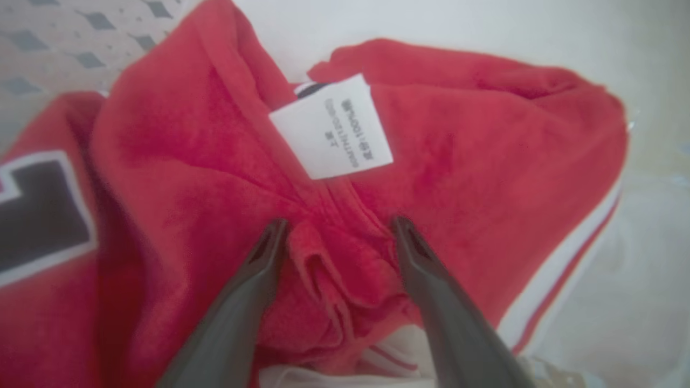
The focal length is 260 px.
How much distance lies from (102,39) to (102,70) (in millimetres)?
11

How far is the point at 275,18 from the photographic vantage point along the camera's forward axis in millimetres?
114

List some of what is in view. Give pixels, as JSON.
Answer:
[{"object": "white tag", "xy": [331, 126]}]

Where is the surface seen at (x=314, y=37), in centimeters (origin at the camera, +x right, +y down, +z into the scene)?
(-1.5, -7.6, 11.7)

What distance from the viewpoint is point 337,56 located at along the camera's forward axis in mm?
117

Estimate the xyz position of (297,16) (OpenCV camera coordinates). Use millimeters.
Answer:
(-22, -84, 114)

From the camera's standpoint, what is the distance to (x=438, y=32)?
0.397 feet

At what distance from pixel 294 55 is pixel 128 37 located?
65 mm

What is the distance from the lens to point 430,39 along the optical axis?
12.1 cm

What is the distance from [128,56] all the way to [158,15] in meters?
0.02

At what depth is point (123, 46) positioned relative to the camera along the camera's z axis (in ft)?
0.32

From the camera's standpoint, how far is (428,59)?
117 millimetres

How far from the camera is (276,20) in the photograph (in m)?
0.12

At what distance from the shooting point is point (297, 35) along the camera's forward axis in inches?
4.58
